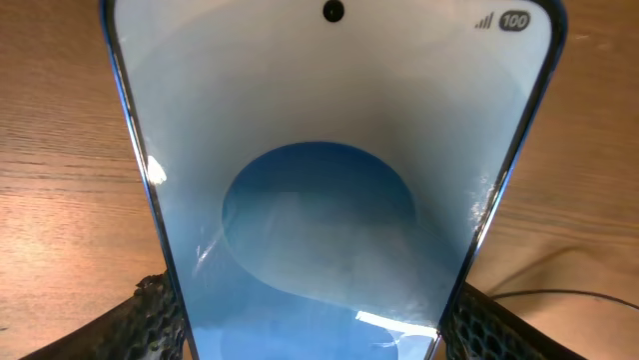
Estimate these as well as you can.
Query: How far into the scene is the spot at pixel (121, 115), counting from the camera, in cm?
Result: around 22.6 centimeters
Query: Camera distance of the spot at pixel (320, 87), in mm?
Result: around 63 millimeters
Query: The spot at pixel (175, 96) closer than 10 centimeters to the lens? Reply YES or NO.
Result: YES
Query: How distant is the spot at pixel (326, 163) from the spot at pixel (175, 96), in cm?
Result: around 3.3 centimeters
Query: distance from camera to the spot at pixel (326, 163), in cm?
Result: around 7.1 centimeters
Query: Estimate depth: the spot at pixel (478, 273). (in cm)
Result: around 32.8 centimeters
